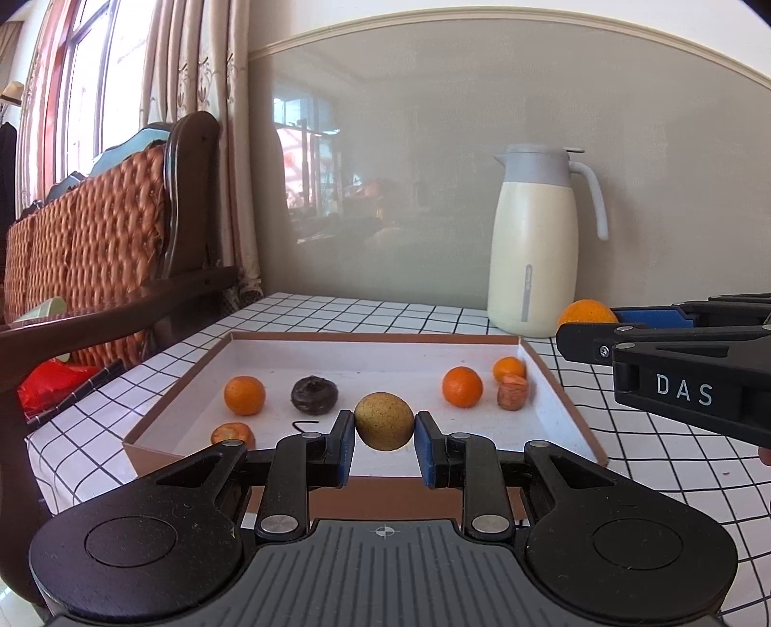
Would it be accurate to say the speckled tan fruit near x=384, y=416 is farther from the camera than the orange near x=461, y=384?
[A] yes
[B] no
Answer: B
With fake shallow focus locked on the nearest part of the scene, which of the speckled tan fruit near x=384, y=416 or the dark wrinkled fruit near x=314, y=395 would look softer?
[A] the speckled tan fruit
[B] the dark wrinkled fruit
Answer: B
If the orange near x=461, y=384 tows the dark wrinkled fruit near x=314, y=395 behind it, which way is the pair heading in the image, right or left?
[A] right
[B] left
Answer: A
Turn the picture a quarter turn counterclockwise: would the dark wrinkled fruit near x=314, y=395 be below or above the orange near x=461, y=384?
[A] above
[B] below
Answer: B
